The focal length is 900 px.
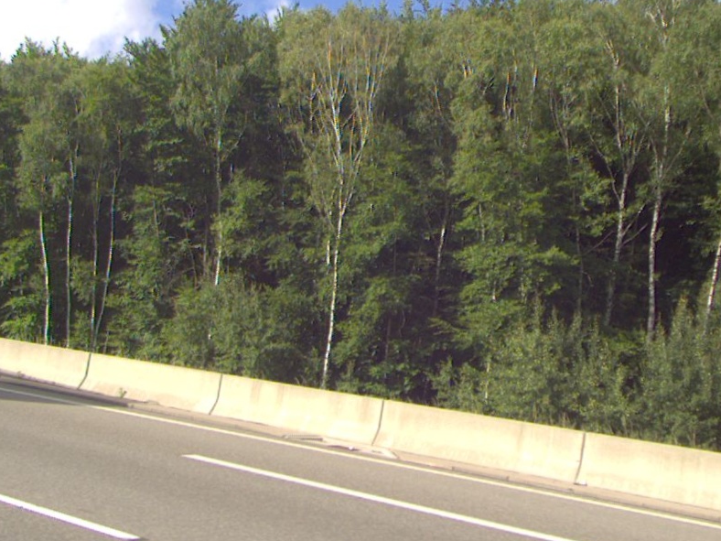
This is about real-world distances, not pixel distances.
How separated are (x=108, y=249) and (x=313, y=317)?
20007mm

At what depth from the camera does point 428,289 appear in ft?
137

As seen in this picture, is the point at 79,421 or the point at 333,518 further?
the point at 79,421

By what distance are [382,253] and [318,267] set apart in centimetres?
305

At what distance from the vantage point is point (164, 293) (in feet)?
152

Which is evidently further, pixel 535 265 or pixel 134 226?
pixel 134 226

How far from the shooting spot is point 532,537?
8.57 metres

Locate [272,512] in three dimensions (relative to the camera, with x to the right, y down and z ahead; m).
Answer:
(-0.82, 2.15, 8.21)

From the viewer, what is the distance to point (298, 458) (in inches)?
495

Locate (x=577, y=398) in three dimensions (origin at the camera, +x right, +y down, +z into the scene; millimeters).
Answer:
(7098, 4003, 29041)

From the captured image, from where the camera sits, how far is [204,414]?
16.7m

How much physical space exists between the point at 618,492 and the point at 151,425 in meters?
7.32

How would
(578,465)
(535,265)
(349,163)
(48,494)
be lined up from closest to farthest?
(48,494)
(578,465)
(535,265)
(349,163)

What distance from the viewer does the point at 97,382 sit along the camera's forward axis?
18.6m

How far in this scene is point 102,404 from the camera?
1712cm

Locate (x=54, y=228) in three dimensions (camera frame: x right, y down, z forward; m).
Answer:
(-17.65, -2.26, 52.91)

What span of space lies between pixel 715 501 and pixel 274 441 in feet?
22.1

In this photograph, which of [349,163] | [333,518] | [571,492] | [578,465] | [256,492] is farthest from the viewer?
[349,163]

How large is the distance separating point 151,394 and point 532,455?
7.85m

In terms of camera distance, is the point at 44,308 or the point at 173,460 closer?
the point at 173,460

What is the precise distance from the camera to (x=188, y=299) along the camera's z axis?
4034cm

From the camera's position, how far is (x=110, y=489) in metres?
8.38

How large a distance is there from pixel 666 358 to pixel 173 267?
89.7 ft
